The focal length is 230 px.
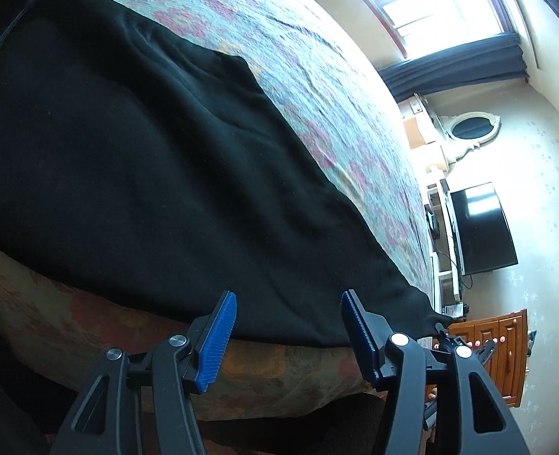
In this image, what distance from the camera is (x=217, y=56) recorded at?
189 mm

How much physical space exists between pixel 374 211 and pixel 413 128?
99.68 inches

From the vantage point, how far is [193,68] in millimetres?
173

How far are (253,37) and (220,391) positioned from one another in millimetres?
466

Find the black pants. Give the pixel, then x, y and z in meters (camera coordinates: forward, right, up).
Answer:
(144, 165), at (0.139, -0.095, 0.044)

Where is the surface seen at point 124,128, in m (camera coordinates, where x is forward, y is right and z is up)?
(0.129, -0.113, 0.073)

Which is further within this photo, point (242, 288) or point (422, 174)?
point (422, 174)

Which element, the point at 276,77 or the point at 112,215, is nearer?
the point at 112,215

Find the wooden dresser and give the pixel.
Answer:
[502,346]

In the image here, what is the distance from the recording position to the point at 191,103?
160 millimetres

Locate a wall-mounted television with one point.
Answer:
(483, 229)

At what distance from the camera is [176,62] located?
0.529 feet

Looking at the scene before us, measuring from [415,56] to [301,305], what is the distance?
3.53 meters

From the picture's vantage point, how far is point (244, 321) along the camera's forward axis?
16.6 centimetres

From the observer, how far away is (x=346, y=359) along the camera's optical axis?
0.830 ft

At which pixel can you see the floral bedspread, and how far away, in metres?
[325, 109], 0.384 metres

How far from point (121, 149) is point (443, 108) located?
12.496 feet

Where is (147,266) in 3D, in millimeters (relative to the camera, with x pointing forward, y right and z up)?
(128, -83, -24)

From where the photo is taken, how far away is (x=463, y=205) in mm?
1689

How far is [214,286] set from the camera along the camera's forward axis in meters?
0.16

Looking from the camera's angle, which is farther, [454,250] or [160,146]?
[454,250]

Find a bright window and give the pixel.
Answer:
(445, 11)
